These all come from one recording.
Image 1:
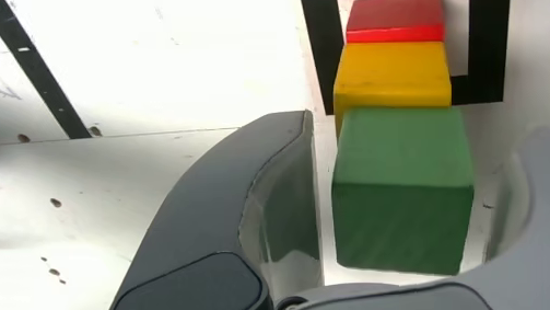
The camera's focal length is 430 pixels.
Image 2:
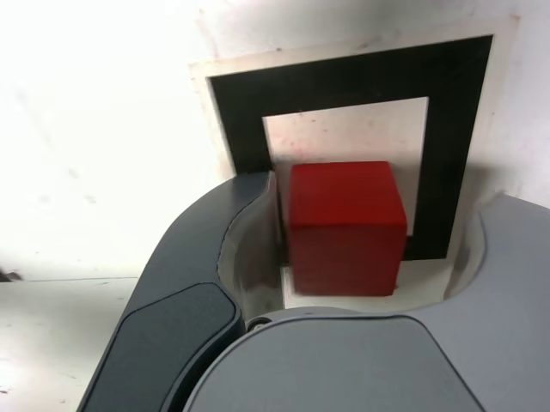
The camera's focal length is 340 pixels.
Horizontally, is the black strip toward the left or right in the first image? Left.
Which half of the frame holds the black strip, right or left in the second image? Right.
